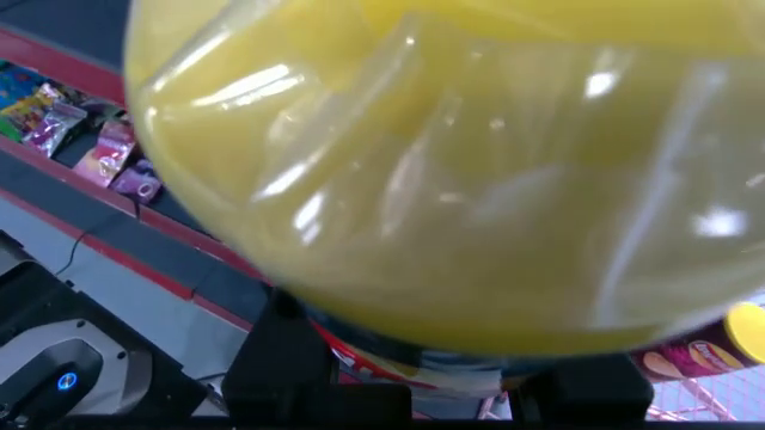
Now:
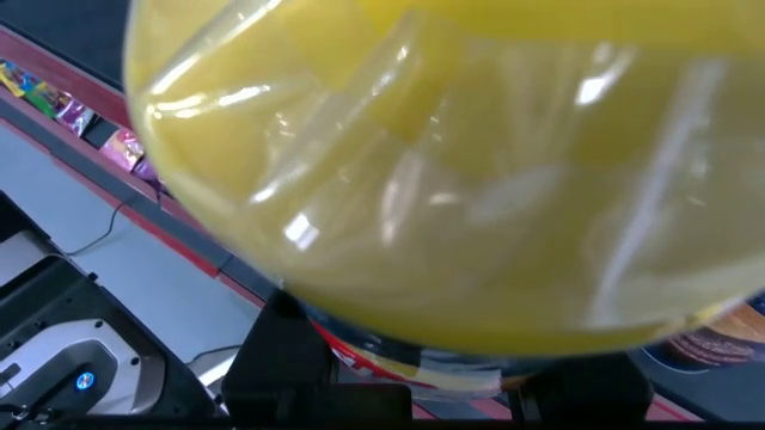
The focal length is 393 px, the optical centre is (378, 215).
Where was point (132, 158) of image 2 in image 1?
[108, 174]
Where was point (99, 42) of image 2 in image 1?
[109, 41]
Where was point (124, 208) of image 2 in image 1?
[87, 238]
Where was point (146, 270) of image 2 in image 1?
[113, 299]
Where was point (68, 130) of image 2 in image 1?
[37, 152]
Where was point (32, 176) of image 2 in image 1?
out of view
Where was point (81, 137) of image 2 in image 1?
[51, 158]
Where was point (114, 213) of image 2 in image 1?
[75, 244]
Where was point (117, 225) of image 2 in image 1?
[79, 256]
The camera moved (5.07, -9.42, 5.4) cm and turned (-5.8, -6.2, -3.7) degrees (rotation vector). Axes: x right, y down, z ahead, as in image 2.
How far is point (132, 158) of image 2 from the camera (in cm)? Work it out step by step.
Match in image 1: (108, 174)
Lens distortion: small
Corrected for the turn = (108, 174) rotated by (5.8, 6.2, 3.7) degrees = (167, 122)
Parallax in y = 122 − 158 = -36 px
Pixels from centre = 122 − 215 = -93 px
Depth = (focal length × move down − pixels from centre × move ahead) / parallax = (393 × (-9.42) − (-93) × 5.4) / (-36) = (-3702.06 − (-502.2)) / (-36) = -3199.86 / (-36) = 88.9 cm
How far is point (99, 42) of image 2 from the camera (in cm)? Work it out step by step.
Match in image 1: (109, 41)
Lens distortion: small
Corrected for the turn = (109, 41) rotated by (5.8, 6.2, 3.7) degrees = (168, -11)
Parallax in x = 168 − 99 = 69 px
Pixels from centre = 168 − 378 = -210 px
Depth = (focal length × move right − pixels from centre × move ahead) / parallax = (393 × 5.07 − (-210) × 5.4) / 69 = (1992.51 − (-1134)) / 69 = 3126.51 / 69 = 45.3 cm
